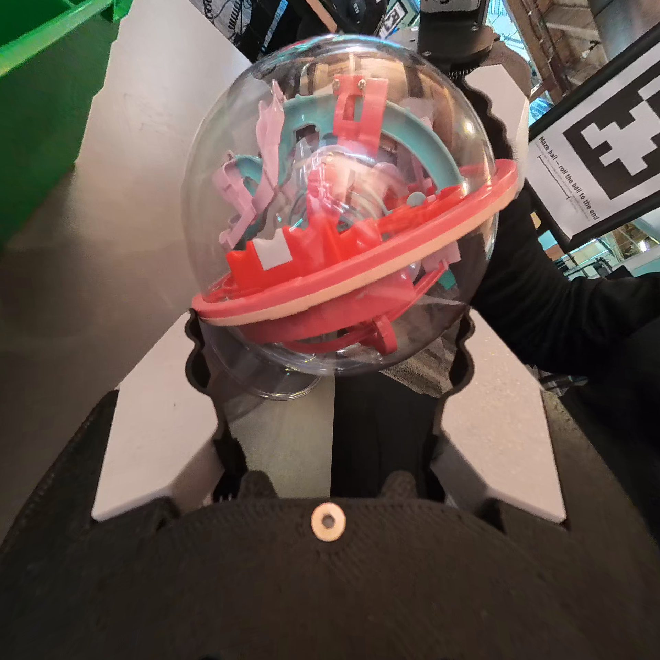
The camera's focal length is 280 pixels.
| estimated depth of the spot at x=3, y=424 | 11 centimetres. |
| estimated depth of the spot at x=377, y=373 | 38 centimetres. |
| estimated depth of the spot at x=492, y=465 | 6 centimetres. |
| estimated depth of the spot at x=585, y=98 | 48 centimetres. |
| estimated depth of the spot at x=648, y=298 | 33 centimetres. |
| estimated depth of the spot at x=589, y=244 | 486 centimetres. |
